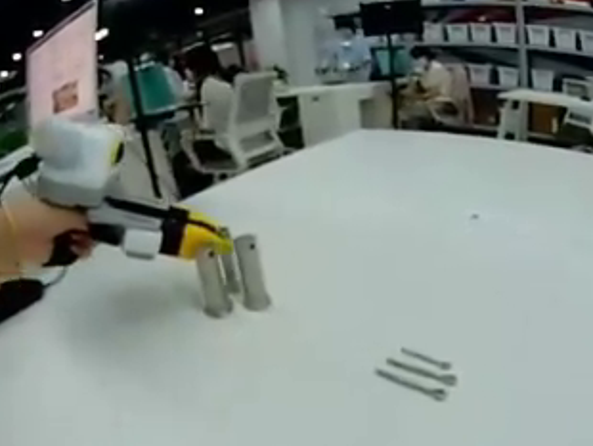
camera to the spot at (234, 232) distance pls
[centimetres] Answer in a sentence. The camera is separated from the spot at (234, 232) by 52.9 cm.
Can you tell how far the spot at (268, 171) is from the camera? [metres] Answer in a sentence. Looking through the camera, the spot at (268, 171) is about 0.820 m away.
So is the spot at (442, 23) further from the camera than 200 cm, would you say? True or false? true
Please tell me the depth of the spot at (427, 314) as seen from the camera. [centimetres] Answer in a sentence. Relative to the camera, the spot at (427, 314) sits at a depth of 31.0 cm.
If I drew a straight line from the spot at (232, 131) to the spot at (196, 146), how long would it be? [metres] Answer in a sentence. The spot at (232, 131) and the spot at (196, 146) are 0.270 m apart.
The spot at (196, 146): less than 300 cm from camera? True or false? true
